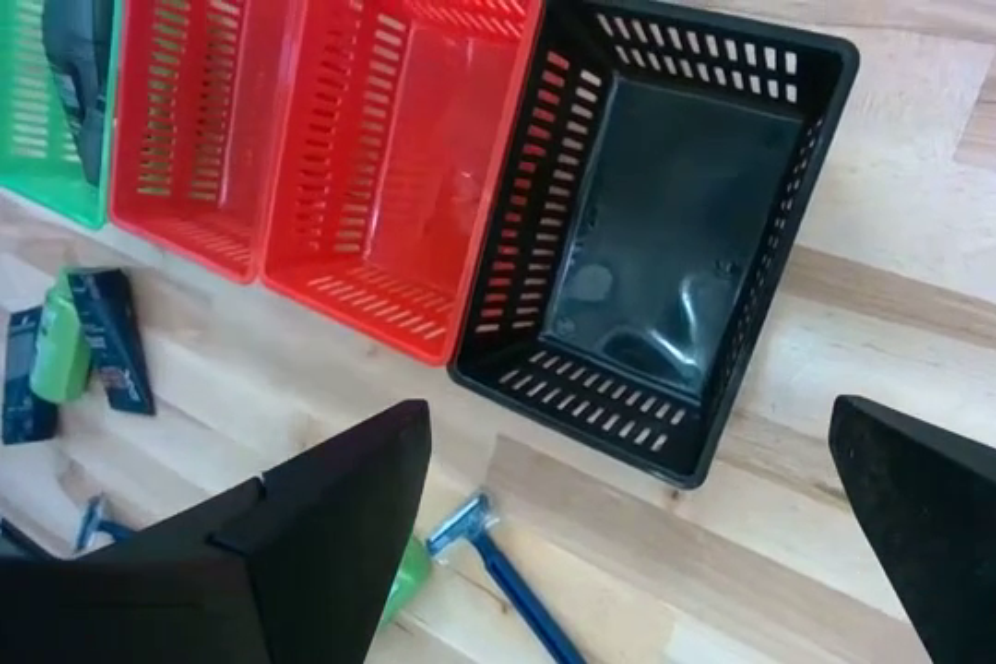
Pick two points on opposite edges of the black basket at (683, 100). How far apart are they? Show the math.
Real size ≈ 10.9 cm
Opposite edges: (504, 168), (781, 270)
Size in the image = √((781 − 504)² + (270 − 168)²) = 295 px
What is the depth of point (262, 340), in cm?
36.5
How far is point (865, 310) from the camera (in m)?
0.233
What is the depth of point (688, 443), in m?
0.231
